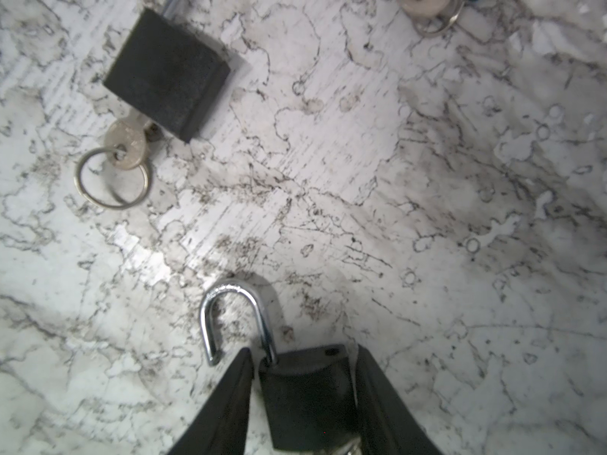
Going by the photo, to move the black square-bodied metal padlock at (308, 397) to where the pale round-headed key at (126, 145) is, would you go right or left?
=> left
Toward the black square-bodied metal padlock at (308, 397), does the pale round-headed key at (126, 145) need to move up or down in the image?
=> down
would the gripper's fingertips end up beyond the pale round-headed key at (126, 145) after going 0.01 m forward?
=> No.
